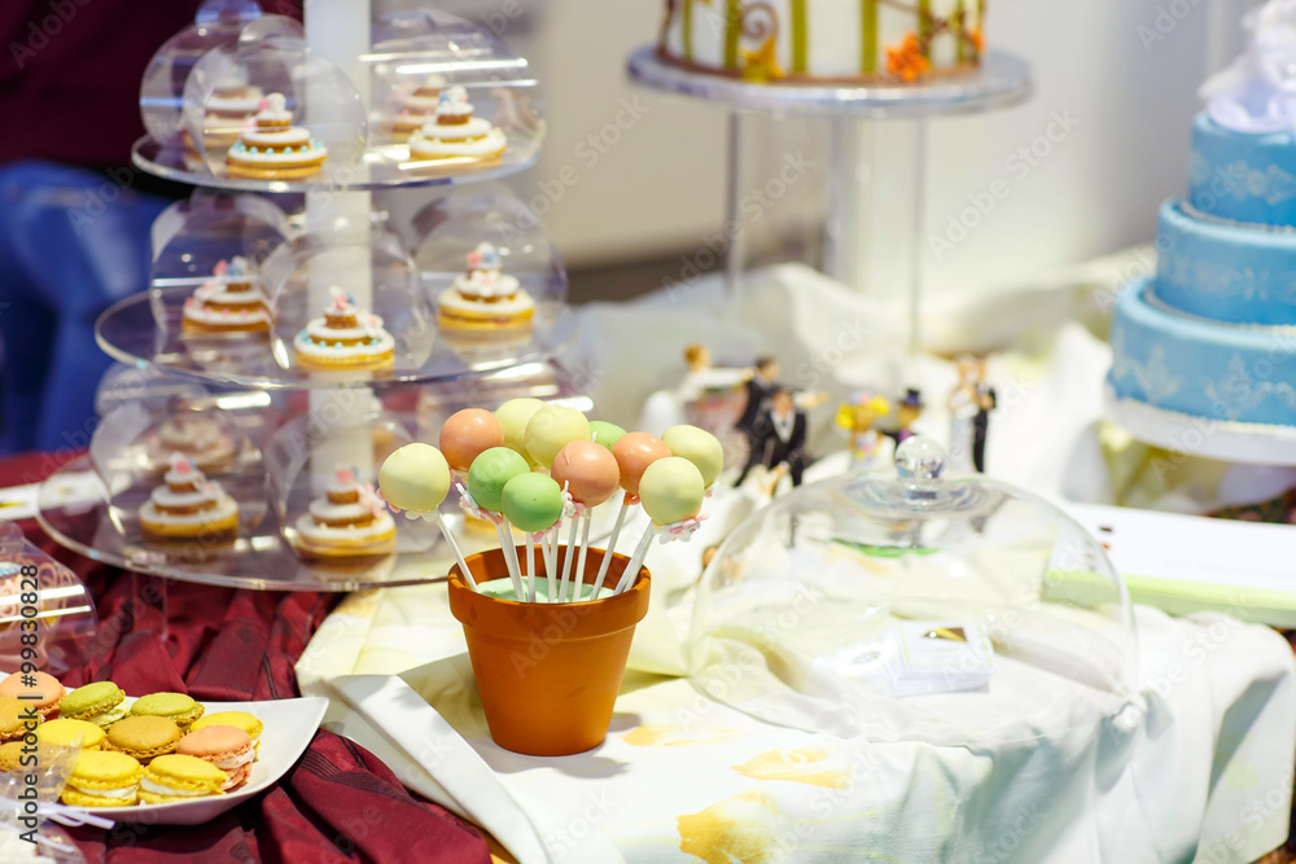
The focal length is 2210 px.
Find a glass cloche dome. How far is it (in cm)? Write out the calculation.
Location: (914, 612)
Edge pixels: (700, 600), (1132, 627)
Apparent size = sqrt((1132 - 700)^2 + (627 - 600)^2) = 433 px
True size: about 28.6 cm
Distance = focal length * true size / apparent size = 2210 * 28.6 / 433 = 146.0 cm
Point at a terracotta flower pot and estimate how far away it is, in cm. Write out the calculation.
Location: (548, 656)
Edge pixels: (522, 547), (569, 754)
Apparent size = sqrt((569 - 522)^2 + (754 - 547)^2) = 212 px
True size: about 12.9 cm
Distance = focal length * true size / apparent size = 2210 * 12.9 / 212 = 134.5 cm
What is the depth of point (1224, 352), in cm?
176.8
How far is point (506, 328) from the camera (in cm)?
165.0
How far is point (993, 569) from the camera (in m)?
1.46
